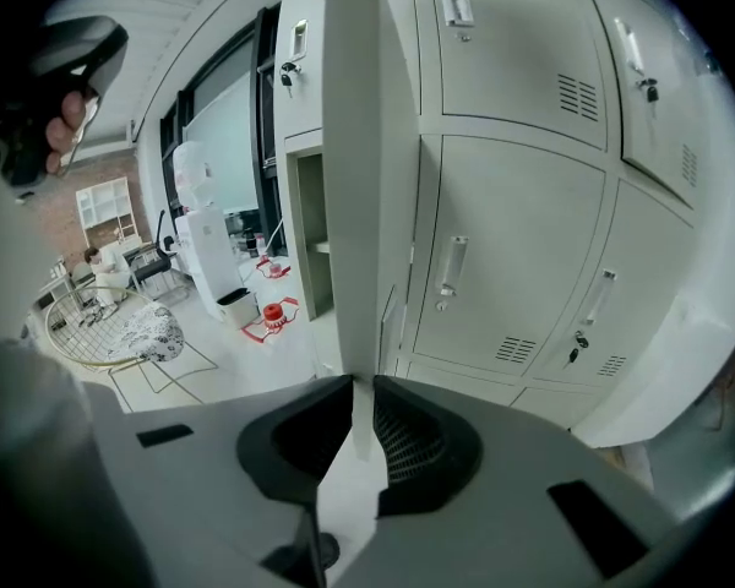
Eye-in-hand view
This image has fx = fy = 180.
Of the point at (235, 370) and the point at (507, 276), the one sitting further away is the point at (235, 370).
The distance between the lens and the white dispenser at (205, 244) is 101 centimetres.
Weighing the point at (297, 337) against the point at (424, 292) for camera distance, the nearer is the point at (424, 292).
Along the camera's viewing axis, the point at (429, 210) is 26 centimetres out.
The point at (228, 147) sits 118 centimetres from the camera.
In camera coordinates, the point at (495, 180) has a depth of 20 centimetres.
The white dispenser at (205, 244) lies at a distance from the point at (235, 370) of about 87 centimetres.
